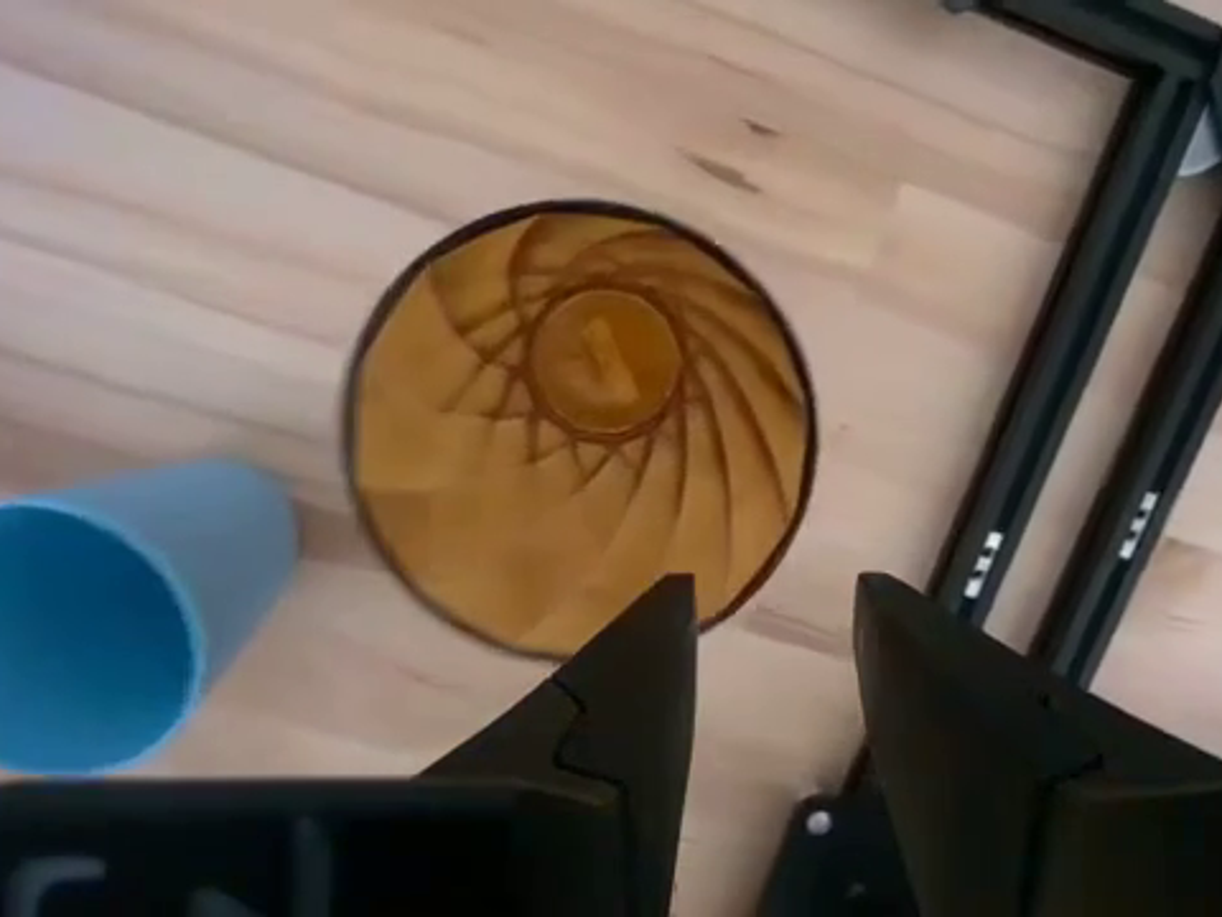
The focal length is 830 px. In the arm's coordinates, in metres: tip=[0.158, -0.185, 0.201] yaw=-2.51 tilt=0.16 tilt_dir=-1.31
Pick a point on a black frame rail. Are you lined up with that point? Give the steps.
Black frame rail: pixel (1060, 304)
Spot straight below the gripper: (703, 397)
Error right in the picture ≈ 0.135 m
Error up in the picture ≈ 0.036 m
Picture right, in the arm's axes = (cos(yaw), sin(yaw)) = (cos(-2.51), sin(-2.51)) = (-0.807, -0.590)
Picture up, in the arm's axes = (-sin(yaw), cos(yaw)) = (0.590, -0.807)
Move = error right × picture right + error up × picture up = 0.135 × (-0.807, -0.590) + 0.036 × (0.590, -0.807) = (-0.088, -0.109) m
New position = tip + move = (0.158, -0.185) + (-0.088, -0.109) = (0.070, -0.294) m
Length of the move = √((-0.088)² + (-0.109)²) = 0.140 m
Lined up (within 0.02 m)? 0.140 ≥ 0.02, so no
